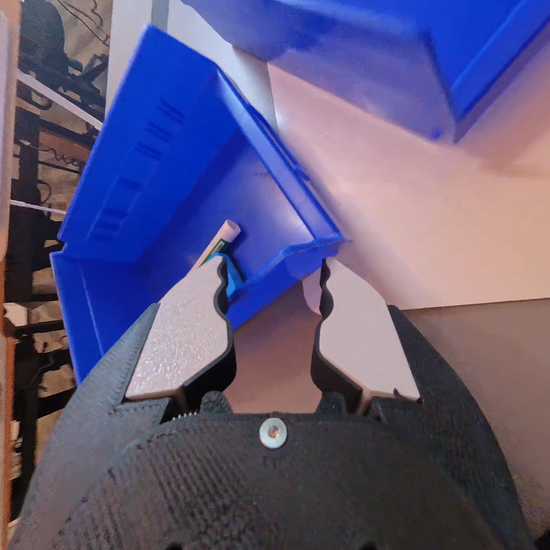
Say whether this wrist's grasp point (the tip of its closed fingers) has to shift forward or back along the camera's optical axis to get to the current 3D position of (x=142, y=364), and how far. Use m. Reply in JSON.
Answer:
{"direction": "back", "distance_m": 0.077}

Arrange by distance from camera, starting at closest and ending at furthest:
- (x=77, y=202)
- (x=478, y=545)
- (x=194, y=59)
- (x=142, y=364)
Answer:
(x=478, y=545), (x=142, y=364), (x=194, y=59), (x=77, y=202)

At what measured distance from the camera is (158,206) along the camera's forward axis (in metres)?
0.295

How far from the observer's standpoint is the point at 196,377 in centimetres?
6.5

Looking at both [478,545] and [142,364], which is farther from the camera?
[142,364]

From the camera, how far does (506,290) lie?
138 mm

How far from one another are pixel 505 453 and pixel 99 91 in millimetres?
3053

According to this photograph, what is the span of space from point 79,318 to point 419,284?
1.136ft

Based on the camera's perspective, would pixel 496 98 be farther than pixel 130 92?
No

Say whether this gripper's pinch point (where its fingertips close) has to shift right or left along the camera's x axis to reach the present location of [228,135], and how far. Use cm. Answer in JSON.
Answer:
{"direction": "left", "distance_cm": 5.2}

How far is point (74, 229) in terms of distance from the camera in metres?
0.274

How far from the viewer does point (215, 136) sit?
0.822 feet

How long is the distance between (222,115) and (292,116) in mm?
73

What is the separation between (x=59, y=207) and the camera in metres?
2.756

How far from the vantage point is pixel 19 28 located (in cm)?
23.9

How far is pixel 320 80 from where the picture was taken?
0.614 ft

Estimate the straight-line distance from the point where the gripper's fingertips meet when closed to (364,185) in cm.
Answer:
10.2

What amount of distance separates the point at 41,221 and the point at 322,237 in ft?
6.816

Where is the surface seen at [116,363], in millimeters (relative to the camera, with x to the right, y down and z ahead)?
(-47, 26, 68)

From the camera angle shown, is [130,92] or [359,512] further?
[130,92]

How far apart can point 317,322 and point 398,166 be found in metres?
0.138

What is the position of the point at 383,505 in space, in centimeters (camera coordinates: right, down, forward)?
(1.9, 4.0, 4.1)

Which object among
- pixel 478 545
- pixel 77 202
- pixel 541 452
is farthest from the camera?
pixel 77 202

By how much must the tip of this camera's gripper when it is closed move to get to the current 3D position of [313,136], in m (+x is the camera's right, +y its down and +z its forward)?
(0.035, -0.115, 0.063)

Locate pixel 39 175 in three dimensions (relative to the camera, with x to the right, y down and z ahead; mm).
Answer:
(-3129, -1318, 3064)

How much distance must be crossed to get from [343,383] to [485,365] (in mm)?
138

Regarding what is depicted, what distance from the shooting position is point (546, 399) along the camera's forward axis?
0.130 meters
